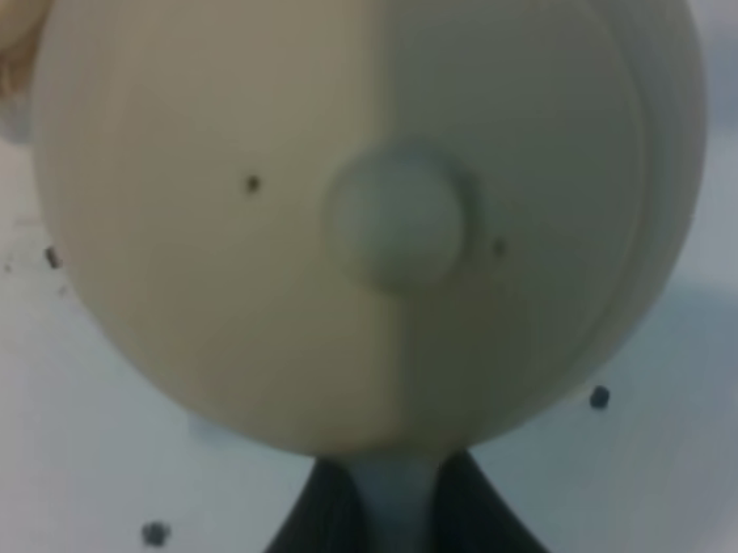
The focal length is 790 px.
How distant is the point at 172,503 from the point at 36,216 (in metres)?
0.085

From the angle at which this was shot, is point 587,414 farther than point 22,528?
Yes

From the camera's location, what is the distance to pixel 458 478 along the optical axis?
0.104 meters

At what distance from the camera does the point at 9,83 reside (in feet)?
0.617

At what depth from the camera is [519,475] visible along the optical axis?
248 mm

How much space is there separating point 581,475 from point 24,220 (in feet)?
0.597

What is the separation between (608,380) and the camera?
0.831 feet

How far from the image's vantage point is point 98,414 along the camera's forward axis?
0.680ft

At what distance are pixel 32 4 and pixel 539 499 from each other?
19.7 centimetres

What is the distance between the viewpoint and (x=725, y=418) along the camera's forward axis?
10.59 inches

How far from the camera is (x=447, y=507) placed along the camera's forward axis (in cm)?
9.8

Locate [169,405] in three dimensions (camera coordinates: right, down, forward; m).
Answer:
(-0.054, 0.035, 0.212)

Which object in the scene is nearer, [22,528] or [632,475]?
[22,528]

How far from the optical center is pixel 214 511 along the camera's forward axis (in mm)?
220

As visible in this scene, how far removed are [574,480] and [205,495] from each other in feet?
0.384

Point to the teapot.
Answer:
(357, 202)

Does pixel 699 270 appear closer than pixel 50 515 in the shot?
No

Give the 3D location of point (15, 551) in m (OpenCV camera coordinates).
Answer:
(-0.093, 0.072, 0.206)
